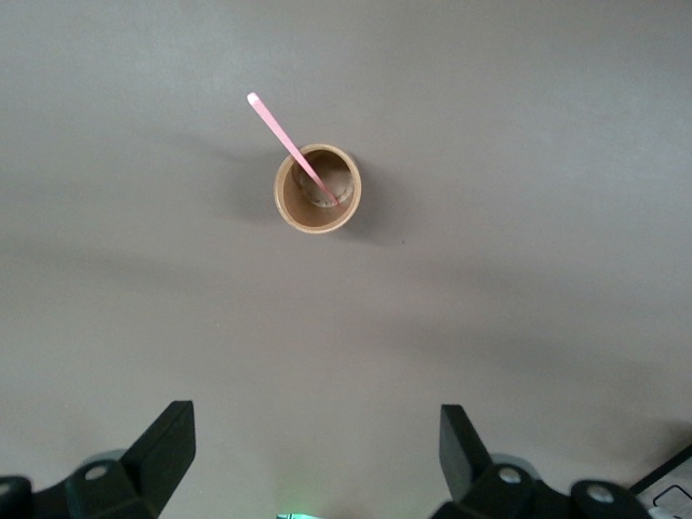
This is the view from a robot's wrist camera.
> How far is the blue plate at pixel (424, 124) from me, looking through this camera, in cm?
I don't see the blue plate anywhere in the frame.
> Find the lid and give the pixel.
I don't see any lid in this image.
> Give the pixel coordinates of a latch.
The camera can't see the latch from here.
> I'd like the distance from the camera to the chopstick at pixel (290, 144). Measure in cm.
Roughly 34.8 cm
